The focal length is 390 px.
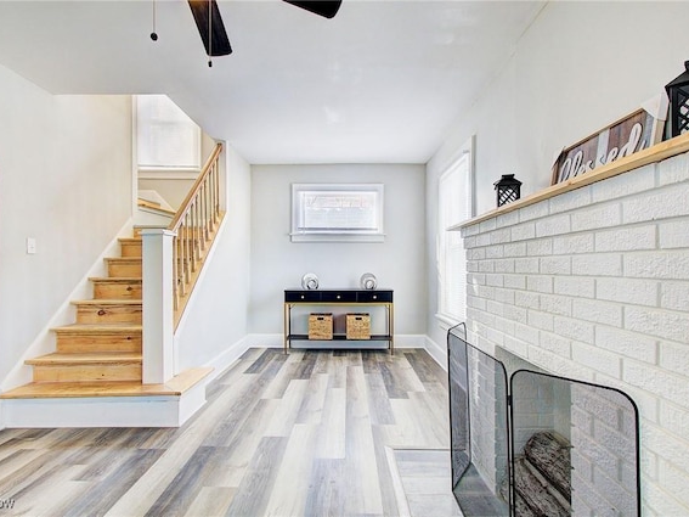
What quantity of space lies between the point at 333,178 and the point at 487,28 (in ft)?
10.7

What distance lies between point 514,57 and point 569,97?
2.50 feet

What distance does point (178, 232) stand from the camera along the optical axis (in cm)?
330

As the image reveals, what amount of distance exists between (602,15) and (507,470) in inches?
72.6

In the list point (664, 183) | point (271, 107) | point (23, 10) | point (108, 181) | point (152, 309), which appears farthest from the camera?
point (108, 181)

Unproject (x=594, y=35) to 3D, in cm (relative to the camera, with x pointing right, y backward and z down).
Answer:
(106, -167, -94)

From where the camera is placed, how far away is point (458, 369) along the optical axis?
187 cm

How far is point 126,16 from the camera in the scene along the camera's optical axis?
2.06 metres

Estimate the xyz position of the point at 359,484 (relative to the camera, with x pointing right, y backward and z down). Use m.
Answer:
(0.07, -1.95, 1.14)

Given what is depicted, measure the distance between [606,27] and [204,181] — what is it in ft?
10.9

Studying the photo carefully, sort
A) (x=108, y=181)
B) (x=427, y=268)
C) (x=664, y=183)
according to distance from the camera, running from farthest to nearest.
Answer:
1. (x=427, y=268)
2. (x=108, y=181)
3. (x=664, y=183)

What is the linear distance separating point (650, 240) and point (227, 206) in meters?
4.02

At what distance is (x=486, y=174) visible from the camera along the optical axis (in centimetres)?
300

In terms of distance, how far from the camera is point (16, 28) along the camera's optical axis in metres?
2.20

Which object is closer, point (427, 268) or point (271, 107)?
point (271, 107)

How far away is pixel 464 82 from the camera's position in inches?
113

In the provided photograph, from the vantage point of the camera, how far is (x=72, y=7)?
2000mm

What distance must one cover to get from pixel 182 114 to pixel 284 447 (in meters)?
4.76

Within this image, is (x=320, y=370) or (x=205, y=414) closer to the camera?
(x=205, y=414)

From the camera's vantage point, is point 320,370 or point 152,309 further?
point 320,370

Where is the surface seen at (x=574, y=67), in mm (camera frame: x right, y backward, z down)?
(1061, -1819, -884)

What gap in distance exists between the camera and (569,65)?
73.2 inches

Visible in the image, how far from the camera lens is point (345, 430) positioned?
8.51 ft
